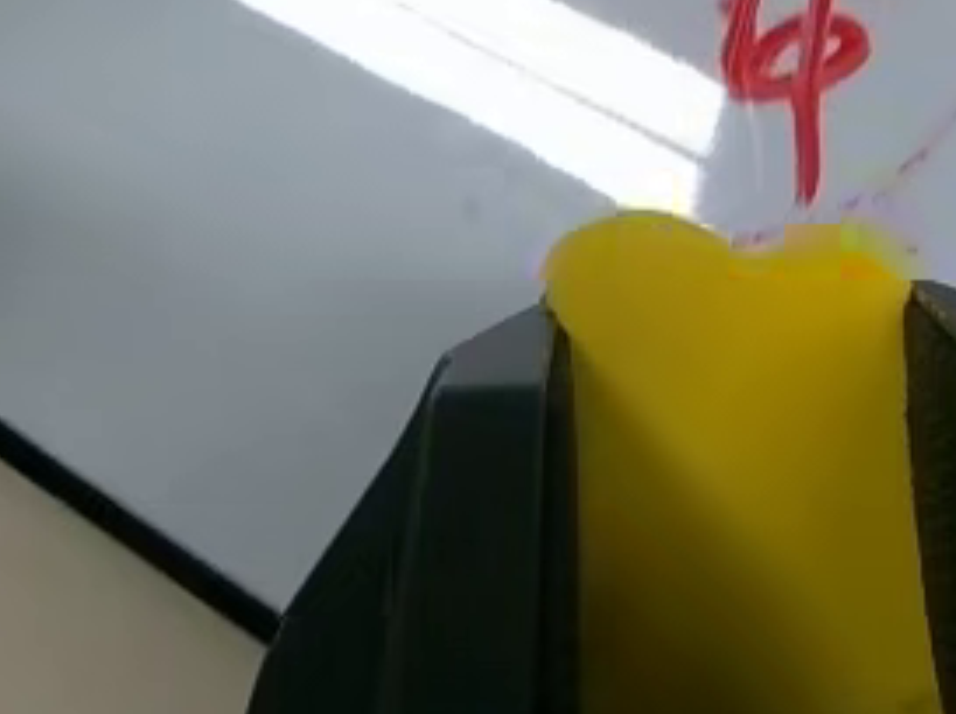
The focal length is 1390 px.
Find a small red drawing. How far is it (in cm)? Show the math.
Position in the image: (821, 47)
Edge pixels: (724, 45), (850, 16)
Size in pixels = √((850 − 724)² + (45 − 16)²) = 129 px
Real size ≈ 1.4 cm
Distance = focal length × real size / size in pixels = 1390 × 1.4 / 129 = 15.1 cm
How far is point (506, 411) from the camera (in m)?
0.08
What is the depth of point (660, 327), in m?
0.10
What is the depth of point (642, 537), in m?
0.09
